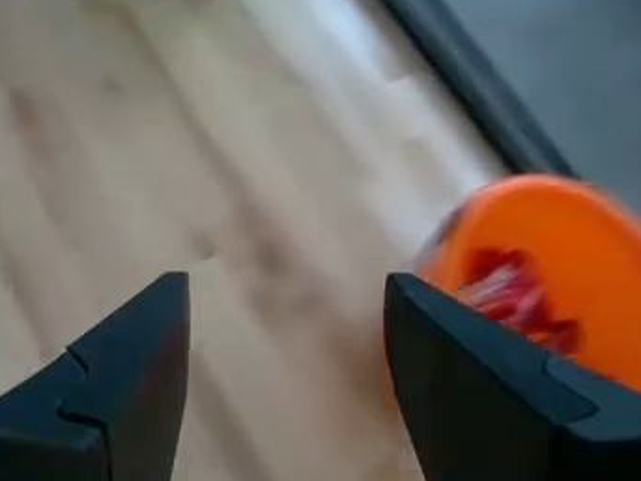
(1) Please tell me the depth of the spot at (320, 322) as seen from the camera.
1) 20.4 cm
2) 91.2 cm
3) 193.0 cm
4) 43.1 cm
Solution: 4)
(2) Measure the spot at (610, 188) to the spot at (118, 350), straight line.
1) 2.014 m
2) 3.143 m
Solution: 1)
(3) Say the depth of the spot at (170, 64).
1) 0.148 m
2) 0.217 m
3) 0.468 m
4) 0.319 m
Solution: 3)
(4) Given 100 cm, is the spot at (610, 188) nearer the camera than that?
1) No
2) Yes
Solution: 1)
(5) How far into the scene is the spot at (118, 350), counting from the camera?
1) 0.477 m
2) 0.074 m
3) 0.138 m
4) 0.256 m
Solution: 2)
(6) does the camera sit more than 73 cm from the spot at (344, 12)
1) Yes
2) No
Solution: 2)
